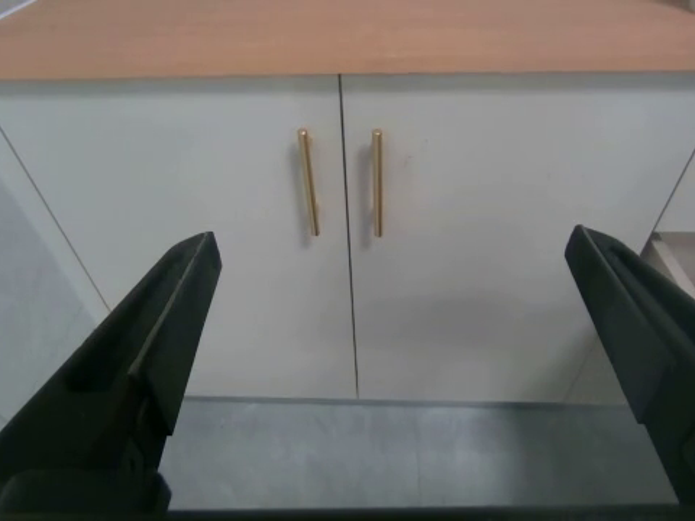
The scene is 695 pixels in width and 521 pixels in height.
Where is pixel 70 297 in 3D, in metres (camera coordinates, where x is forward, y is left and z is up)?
(0.714, 0.420, -0.056)

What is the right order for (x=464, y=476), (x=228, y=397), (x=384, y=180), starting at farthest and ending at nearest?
(x=228, y=397)
(x=464, y=476)
(x=384, y=180)

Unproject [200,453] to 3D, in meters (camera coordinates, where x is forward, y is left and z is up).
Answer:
(0.944, 0.296, -0.393)

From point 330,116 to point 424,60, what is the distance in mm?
115

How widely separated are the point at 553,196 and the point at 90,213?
59.1 cm

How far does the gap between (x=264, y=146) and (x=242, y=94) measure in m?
0.063

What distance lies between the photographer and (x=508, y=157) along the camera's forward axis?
529mm

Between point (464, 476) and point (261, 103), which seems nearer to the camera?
point (261, 103)

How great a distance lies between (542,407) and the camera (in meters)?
0.981

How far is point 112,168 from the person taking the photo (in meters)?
0.566

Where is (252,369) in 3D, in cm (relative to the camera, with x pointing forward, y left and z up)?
(85.1, 17.0, -19.9)

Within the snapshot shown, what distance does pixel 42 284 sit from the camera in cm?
66.0

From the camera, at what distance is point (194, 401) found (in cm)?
101.8

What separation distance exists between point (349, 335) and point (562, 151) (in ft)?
1.395

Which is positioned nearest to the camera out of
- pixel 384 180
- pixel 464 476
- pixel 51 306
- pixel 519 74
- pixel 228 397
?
pixel 519 74

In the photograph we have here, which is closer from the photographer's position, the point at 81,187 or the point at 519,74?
the point at 519,74

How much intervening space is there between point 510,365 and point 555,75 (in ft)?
1.717

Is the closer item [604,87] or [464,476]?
[604,87]

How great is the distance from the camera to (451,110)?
0.493m

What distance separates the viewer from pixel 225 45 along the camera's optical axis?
49.3cm

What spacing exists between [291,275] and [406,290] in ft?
0.556

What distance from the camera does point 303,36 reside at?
507 mm

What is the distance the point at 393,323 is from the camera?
745 mm
